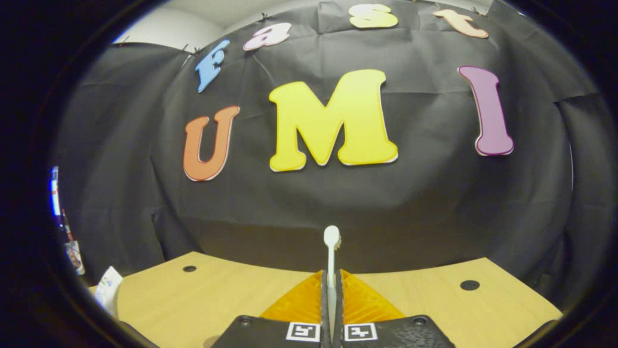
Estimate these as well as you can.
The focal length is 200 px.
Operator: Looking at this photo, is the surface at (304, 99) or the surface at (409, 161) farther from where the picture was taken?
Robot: The surface at (304, 99)
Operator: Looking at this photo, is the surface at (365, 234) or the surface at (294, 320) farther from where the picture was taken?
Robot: The surface at (365, 234)
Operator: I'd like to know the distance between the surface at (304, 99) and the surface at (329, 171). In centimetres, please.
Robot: 25.8 centimetres
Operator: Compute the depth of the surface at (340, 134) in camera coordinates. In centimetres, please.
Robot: 48.8 centimetres
